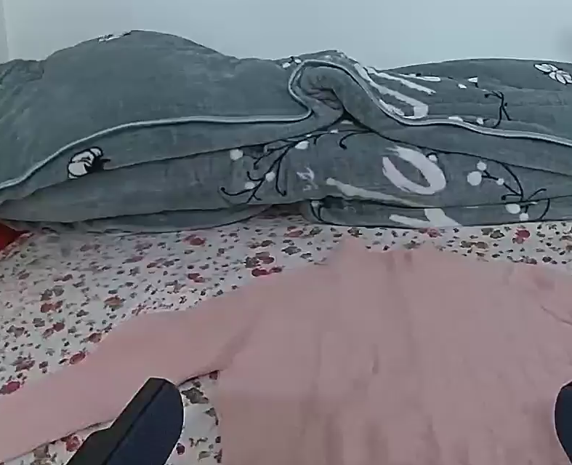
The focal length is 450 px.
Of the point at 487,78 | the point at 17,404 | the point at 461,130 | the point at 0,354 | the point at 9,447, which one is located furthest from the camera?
the point at 487,78

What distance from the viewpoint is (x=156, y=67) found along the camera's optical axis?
681mm

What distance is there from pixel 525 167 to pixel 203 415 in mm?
544

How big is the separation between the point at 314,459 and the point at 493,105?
1.969 feet

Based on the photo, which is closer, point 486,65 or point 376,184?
point 376,184

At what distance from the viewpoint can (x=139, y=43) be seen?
735mm

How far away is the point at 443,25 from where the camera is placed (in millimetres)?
822

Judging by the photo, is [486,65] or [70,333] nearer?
[70,333]

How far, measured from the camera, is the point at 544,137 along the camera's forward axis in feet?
1.872

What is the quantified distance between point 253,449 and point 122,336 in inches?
9.01

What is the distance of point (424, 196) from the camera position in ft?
2.045

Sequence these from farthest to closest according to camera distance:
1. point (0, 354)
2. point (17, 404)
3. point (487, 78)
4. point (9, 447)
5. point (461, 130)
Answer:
point (487, 78) > point (461, 130) > point (0, 354) > point (17, 404) > point (9, 447)

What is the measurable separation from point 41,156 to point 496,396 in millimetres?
696

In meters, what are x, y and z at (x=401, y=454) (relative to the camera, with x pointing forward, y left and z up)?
(0.295, -0.081, -0.165)

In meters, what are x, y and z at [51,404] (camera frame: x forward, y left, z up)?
(0.391, 0.248, -0.167)

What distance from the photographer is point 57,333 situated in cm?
50.5

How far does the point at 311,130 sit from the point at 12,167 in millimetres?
499

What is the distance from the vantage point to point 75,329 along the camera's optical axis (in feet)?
1.671

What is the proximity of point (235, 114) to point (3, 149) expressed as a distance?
0.413 meters

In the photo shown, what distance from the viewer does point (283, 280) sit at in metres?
0.546

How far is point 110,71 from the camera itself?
67.7cm

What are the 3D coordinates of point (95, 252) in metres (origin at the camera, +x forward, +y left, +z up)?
(0.693, 0.317, -0.029)

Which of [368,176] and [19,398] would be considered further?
[368,176]
